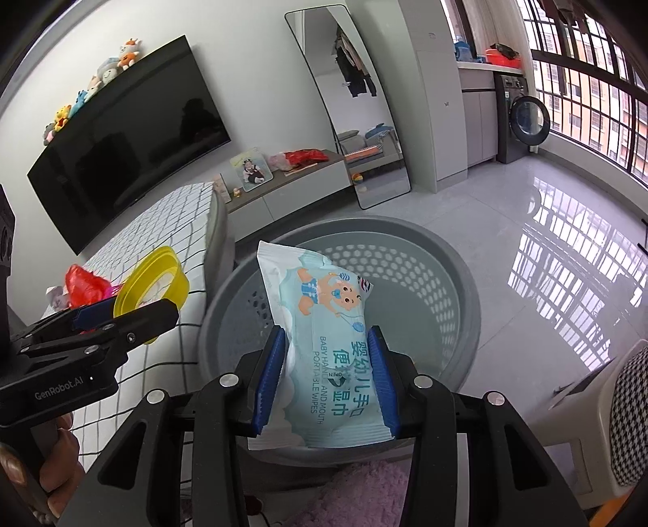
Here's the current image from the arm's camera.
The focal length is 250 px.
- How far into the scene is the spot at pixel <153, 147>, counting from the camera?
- around 1.056 m
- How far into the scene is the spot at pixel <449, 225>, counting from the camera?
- around 1.274 m
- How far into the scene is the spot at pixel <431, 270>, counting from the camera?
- around 0.249 m
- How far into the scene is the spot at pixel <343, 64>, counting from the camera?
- around 1.108 m
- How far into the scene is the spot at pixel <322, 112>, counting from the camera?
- around 1.348 m
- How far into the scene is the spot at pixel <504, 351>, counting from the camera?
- around 0.718 m
